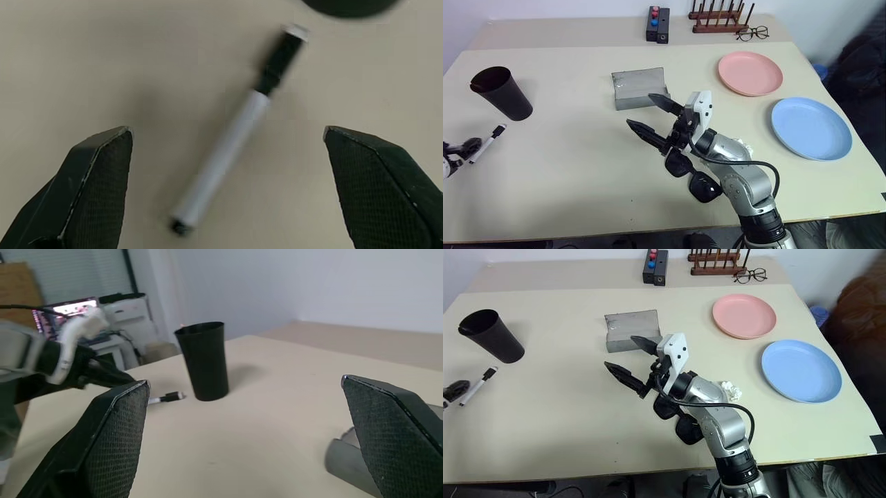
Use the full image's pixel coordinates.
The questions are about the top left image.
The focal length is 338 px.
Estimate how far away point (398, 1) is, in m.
0.17
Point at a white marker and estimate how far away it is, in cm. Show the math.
Pixel: (228, 150)
Endpoints: (229, 124), (249, 136)
Span in pixels = √((249 − 229)² + (136 − 124)²) = 23 px
Real span ≈ 1.0 cm
Depth = focal length × real span / span in pixels = 338 × 1.0 / 23 = 14.7 cm
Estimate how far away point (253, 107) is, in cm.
15.0
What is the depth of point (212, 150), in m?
0.15
